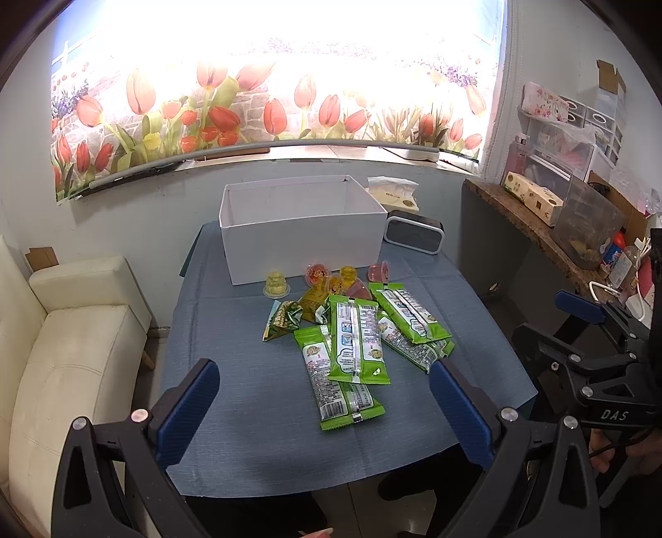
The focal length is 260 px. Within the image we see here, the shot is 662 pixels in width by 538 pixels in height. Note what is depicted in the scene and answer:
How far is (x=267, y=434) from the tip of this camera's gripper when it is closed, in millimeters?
203

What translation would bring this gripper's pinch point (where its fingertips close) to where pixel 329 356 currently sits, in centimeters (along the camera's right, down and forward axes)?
(0.4, 5.8, 19.6)

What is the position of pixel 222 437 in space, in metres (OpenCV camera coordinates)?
(-0.125, 0.181, 0.247)

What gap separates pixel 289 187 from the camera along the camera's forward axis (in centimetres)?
54.6

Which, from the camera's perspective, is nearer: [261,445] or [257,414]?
[261,445]

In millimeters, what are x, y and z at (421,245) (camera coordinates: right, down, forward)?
(216, -93, 549)

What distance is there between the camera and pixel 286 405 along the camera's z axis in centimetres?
28.9

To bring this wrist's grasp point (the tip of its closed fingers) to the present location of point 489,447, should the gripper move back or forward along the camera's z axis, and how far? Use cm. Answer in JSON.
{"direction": "back", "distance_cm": 7.5}

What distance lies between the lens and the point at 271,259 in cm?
42.4

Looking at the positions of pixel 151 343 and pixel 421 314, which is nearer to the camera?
pixel 421 314

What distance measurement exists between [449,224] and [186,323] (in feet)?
3.012

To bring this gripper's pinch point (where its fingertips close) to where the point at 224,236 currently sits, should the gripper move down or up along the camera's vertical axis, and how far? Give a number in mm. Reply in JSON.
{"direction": "up", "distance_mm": 111}

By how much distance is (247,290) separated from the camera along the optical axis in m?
0.431

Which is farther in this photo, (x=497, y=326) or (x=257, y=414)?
(x=497, y=326)

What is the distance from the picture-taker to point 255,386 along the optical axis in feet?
0.998

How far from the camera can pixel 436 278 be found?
492 millimetres

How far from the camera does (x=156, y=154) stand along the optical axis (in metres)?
0.489

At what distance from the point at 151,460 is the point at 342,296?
0.364m

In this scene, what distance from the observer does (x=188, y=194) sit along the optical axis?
2.068ft

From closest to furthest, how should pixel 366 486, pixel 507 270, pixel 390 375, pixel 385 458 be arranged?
pixel 385 458 → pixel 390 375 → pixel 366 486 → pixel 507 270

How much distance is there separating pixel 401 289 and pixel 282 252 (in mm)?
215

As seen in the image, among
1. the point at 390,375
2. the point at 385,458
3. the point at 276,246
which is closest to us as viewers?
the point at 385,458

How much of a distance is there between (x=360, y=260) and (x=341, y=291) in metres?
0.092

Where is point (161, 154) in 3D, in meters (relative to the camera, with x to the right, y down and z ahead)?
(-0.431, -0.341, 0.494)

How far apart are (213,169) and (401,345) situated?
2.098ft

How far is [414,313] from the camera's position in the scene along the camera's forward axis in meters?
0.373

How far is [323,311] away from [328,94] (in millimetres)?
550
